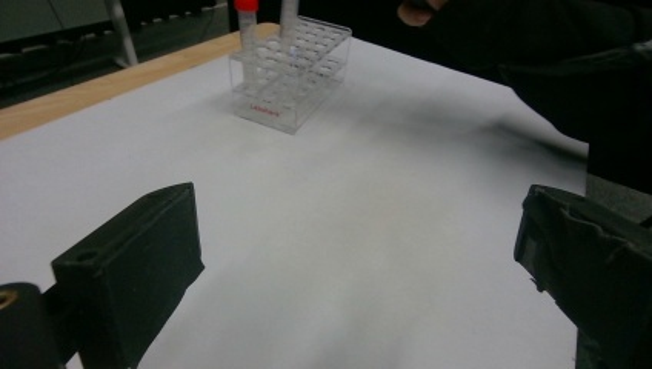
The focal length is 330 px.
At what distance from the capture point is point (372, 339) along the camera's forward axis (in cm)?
21.6

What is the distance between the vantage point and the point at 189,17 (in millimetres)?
2316

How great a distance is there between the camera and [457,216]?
0.998 feet

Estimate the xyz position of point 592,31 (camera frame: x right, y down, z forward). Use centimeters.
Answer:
(23.9, -13.8, 29.8)

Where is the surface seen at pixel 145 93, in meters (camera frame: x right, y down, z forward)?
(-0.222, -0.113, 0.409)

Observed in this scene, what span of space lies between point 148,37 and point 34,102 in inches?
76.18

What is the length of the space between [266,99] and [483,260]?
264mm

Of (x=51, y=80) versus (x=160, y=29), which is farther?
(x=160, y=29)

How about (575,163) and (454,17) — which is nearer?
(454,17)

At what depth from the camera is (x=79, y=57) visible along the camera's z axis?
172.7 centimetres

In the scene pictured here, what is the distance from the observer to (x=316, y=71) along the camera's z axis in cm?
40.5

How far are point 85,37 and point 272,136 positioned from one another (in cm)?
214.4

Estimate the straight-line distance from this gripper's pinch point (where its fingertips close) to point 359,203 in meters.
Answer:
0.194

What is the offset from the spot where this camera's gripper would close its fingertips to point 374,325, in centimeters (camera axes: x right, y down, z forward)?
(2.3, 8.6, 10.9)

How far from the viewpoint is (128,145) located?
1.096 ft

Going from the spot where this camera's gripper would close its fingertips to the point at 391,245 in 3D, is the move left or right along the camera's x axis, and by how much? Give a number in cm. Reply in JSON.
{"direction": "right", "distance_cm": 4.4}

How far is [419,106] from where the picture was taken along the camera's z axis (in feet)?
1.469

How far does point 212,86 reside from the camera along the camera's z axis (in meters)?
0.436

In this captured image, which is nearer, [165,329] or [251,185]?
[165,329]

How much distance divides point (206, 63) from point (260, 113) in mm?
176

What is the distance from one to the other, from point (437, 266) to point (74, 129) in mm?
377

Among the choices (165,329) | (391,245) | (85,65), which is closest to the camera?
(165,329)

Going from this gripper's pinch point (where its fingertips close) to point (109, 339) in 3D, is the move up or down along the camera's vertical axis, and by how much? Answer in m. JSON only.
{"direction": "down", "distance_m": 0.021}

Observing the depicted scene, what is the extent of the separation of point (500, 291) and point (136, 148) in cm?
35.0

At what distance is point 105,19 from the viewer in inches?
59.79

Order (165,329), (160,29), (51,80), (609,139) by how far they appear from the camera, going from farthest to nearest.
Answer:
(160,29), (51,80), (609,139), (165,329)

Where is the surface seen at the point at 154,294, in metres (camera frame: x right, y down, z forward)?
(-0.037, 0.024, 0.071)
